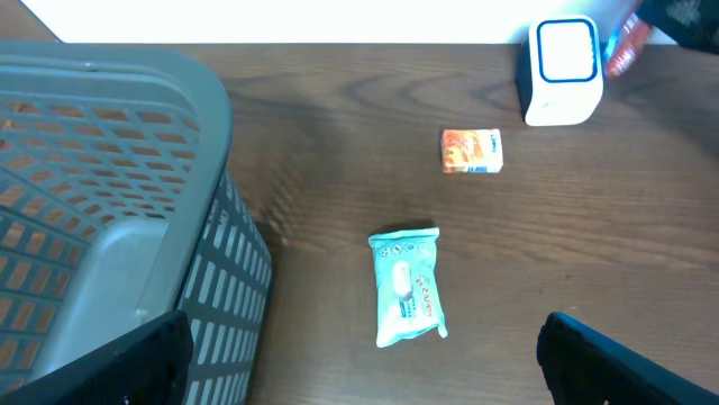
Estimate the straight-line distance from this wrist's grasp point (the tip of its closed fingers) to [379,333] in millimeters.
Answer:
326

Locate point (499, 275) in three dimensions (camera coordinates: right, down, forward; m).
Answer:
(0.164, 0.085, 0.435)

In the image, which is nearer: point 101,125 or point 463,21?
point 101,125

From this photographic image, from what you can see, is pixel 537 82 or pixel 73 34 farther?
pixel 73 34

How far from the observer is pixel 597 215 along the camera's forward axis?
1.501 ft

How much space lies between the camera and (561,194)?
47.2cm

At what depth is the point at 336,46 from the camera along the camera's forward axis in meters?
0.60

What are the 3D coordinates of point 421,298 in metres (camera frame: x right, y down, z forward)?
(0.065, 0.102, 0.394)

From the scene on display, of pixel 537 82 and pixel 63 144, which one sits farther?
pixel 537 82

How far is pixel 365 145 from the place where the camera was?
0.52m

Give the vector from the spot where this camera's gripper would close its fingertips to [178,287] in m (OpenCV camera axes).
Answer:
(-0.084, 0.005, 0.072)

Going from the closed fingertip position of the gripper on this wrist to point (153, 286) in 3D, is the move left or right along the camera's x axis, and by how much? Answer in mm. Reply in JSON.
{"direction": "left", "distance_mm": 94}

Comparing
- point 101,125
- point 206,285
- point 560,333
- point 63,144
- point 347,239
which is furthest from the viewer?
point 347,239

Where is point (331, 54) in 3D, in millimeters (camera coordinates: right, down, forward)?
(-49, -242, 590)

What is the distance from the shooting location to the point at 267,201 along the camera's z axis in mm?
493

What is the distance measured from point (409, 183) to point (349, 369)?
9.46 inches

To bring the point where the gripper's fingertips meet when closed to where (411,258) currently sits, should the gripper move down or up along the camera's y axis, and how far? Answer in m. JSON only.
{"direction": "down", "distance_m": 0.028}

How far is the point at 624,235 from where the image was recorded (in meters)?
0.45

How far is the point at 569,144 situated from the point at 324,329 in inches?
16.02

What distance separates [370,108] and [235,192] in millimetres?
316

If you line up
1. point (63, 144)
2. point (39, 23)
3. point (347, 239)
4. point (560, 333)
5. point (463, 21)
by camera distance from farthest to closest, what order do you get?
1. point (39, 23)
2. point (463, 21)
3. point (347, 239)
4. point (63, 144)
5. point (560, 333)

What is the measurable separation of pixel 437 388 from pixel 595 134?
1.310 feet

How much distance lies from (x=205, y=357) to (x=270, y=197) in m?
0.27

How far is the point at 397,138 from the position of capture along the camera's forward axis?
0.52 metres

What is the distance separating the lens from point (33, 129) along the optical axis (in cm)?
29.4

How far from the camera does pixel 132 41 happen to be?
2.072ft
